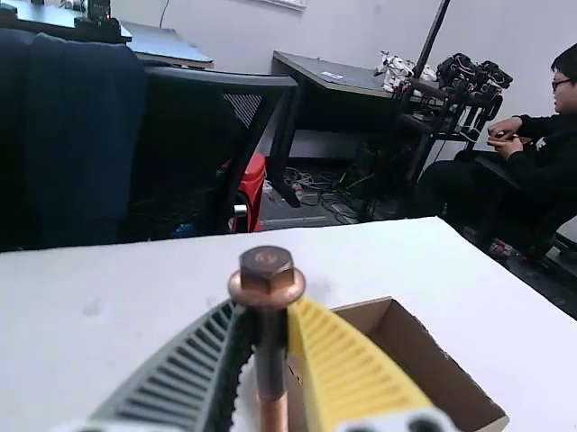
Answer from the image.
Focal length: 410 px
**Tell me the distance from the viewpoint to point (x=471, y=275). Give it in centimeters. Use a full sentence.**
The camera sees point (x=471, y=275) at a depth of 64.9 centimeters.

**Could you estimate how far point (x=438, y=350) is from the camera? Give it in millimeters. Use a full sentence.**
In camera coordinates, point (x=438, y=350) has a depth of 393 millimeters.

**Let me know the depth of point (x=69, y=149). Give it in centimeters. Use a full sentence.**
In camera coordinates, point (x=69, y=149) has a depth of 44.2 centimeters.

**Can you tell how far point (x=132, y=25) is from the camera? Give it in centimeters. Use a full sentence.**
Seen from the camera, point (x=132, y=25) lies at a depth of 158.2 centimeters.

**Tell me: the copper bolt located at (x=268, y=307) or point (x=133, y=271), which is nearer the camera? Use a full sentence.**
Between the copper bolt located at (x=268, y=307) and point (x=133, y=271), the one closer to the camera is the copper bolt located at (x=268, y=307).

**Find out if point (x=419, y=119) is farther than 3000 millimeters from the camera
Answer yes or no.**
No

